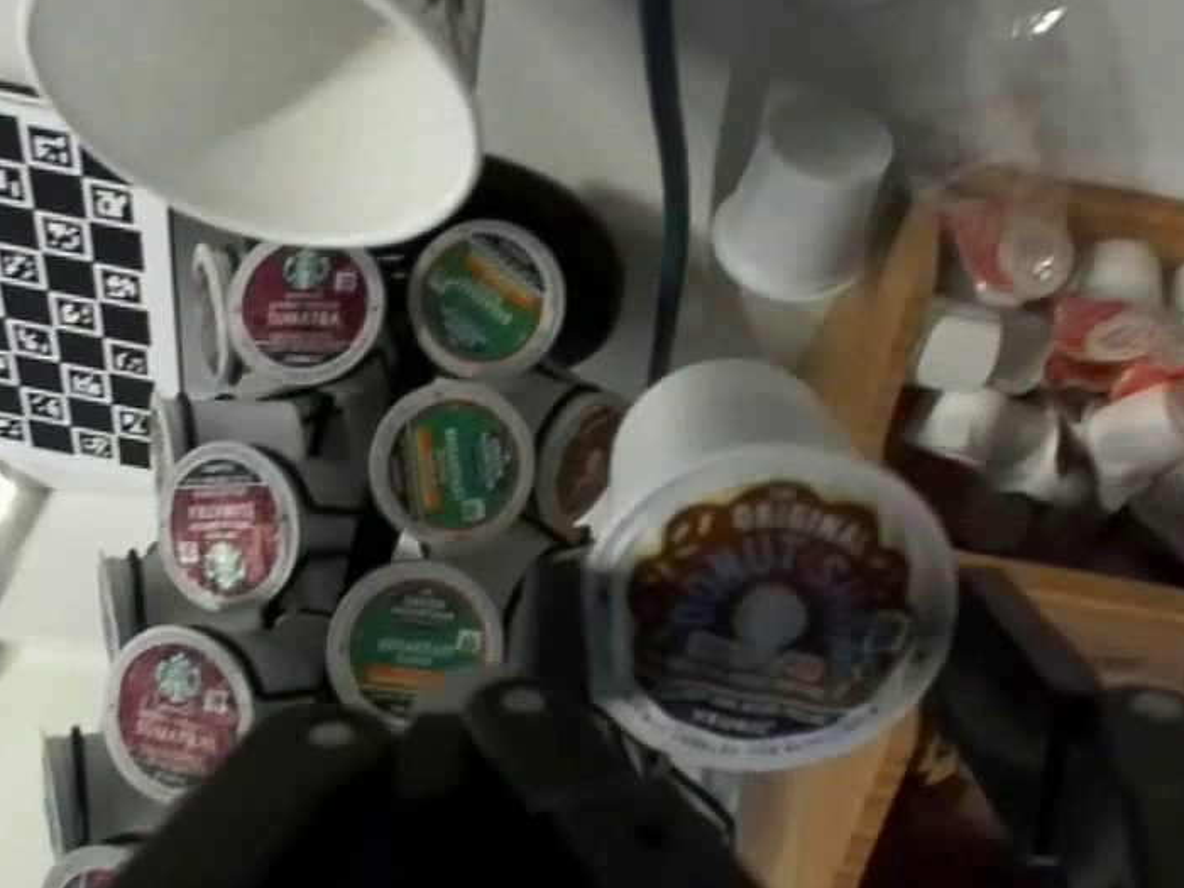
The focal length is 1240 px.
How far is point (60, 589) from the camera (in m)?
0.81
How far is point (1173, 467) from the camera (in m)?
0.40
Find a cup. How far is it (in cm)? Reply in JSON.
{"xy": [251, 21], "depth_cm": 28.0}
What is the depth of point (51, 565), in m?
0.82
